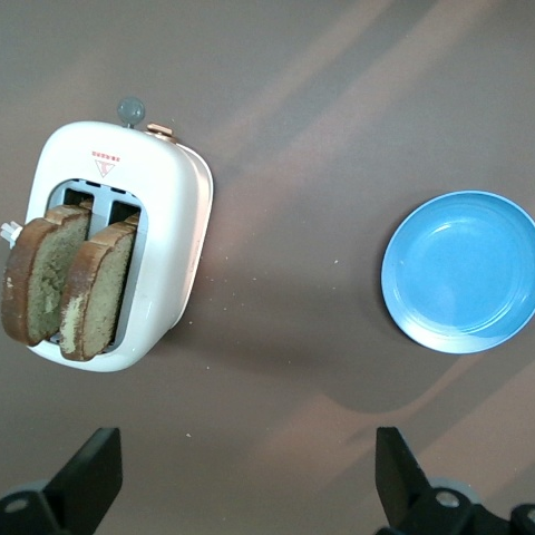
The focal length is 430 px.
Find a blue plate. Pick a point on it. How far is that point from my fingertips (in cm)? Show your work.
Where the fingertips would meet: pixel (250, 435), depth ≈ 16.4 cm
Blue plate: pixel (466, 261), depth ≈ 53.4 cm
Forward = object depth − fingertip depth = 53.4 − 16.4 = 37.0 cm
Right of the fingertips ≈ 24.4 cm
Down from the fingertips ≈ -7.6 cm
Total distance = √(forward² + right² + down²) = √(37.0² + 24.4² + (-7.6)²) = 45.0 cm
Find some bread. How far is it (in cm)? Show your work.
Location: (49, 240)
Edges: (19, 340), (59, 206)
Size in pixels = √((59 − 19)² + (340 − 206)²) = 140 px
True size ≈ 10.8 cm
Distance from the camera = focal length × true size ÷ size in pixels = 430 × 10.8 ÷ 140 = 33.2 cm
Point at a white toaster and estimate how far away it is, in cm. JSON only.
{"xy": [132, 169], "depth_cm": 36.2}
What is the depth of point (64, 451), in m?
0.59
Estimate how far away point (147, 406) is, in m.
0.58
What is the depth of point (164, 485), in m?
0.60
